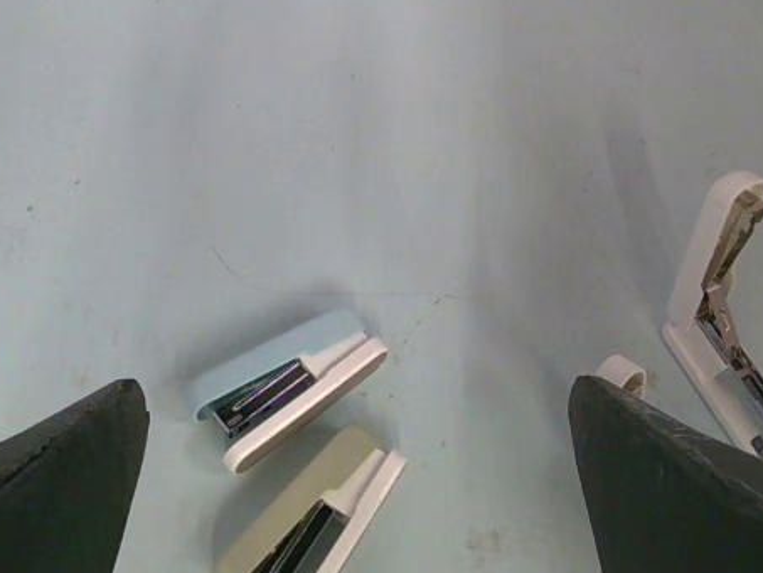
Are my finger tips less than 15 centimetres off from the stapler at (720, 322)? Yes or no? No.
